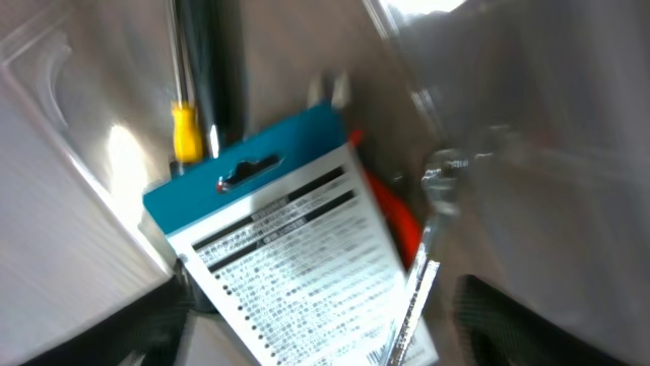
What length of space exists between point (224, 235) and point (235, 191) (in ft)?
0.059

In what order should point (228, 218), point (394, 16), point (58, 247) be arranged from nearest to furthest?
point (228, 218) < point (394, 16) < point (58, 247)

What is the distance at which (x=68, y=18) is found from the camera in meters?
0.142

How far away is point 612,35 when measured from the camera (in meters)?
0.156

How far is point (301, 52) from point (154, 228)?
116 mm

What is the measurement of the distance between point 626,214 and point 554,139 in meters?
0.065

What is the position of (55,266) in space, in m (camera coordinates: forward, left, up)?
(0.174, 0.143, -0.046)

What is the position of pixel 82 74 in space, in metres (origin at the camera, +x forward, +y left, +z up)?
(0.149, 0.109, 0.049)

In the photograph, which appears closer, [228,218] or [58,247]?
[228,218]

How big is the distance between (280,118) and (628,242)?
0.208 meters

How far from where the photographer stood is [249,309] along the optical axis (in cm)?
13.8

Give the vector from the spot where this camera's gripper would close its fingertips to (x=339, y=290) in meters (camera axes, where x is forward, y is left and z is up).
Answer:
(0.052, -0.008, -0.013)

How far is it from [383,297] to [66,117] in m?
0.171

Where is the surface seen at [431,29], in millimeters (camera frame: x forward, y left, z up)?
(151, -50, 70)

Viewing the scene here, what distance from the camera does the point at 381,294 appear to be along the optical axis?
15.2cm

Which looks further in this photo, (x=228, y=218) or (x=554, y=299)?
(x=554, y=299)

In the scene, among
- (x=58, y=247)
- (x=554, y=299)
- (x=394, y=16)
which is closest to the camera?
(x=394, y=16)

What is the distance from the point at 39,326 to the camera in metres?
0.184

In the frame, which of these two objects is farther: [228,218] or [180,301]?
[228,218]

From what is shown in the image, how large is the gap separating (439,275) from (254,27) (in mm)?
161

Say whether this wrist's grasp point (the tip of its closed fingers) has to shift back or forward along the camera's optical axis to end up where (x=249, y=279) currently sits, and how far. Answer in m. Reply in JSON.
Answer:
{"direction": "forward", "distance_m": 0.039}

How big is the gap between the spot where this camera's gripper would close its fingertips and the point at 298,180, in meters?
0.048

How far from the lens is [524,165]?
17.1 centimetres

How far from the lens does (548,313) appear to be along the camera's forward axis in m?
0.199

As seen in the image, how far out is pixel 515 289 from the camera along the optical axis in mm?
192

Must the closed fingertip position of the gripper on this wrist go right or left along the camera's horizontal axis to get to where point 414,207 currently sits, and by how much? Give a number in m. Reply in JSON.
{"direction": "right", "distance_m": 0.049}

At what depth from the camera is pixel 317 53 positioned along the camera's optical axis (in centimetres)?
15.1
